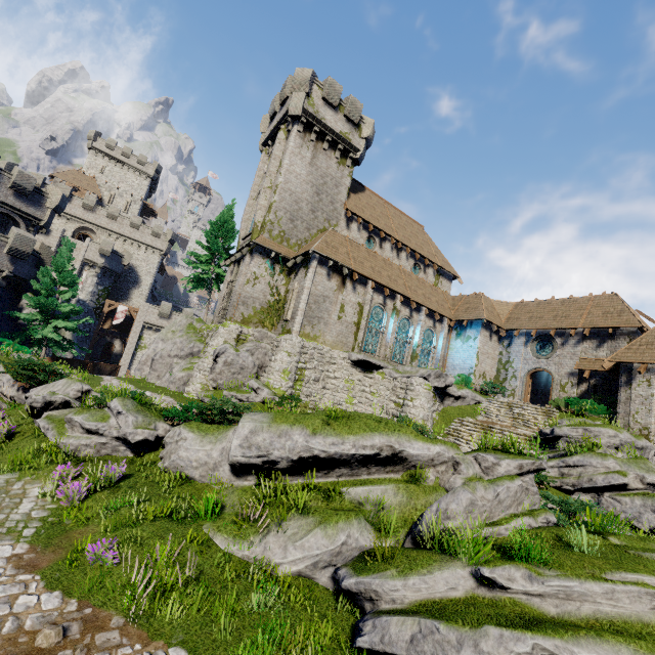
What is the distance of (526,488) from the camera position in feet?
30.9

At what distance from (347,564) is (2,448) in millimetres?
11188

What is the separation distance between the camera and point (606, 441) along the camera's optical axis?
589 inches

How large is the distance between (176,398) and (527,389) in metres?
25.1

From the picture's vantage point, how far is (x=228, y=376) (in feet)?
63.5

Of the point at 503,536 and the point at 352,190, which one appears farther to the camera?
the point at 352,190

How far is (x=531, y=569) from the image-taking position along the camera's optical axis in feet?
18.3

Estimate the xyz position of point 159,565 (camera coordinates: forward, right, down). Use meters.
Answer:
(6.72, -3.46, 4.88)

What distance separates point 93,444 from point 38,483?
1823mm

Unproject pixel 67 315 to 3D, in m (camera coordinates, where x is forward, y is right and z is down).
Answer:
(25.36, -20.17, -0.91)

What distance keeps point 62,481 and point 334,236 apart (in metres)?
20.1

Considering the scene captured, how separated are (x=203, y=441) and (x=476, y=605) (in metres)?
8.63

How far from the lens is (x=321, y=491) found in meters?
9.45

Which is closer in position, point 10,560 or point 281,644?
point 281,644

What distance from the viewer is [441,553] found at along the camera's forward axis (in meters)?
6.57

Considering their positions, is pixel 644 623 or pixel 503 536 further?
pixel 503 536

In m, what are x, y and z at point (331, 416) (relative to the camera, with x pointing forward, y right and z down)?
(10.26, 0.11, 2.77)

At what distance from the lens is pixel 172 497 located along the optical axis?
30.7ft

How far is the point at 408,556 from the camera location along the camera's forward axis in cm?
661

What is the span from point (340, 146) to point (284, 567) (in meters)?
27.8

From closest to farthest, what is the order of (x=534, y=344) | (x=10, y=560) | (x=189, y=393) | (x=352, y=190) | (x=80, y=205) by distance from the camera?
1. (x=10, y=560)
2. (x=189, y=393)
3. (x=534, y=344)
4. (x=352, y=190)
5. (x=80, y=205)

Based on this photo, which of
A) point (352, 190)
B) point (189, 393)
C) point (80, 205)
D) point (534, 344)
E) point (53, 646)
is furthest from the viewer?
point (80, 205)

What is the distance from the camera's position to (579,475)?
43.6ft
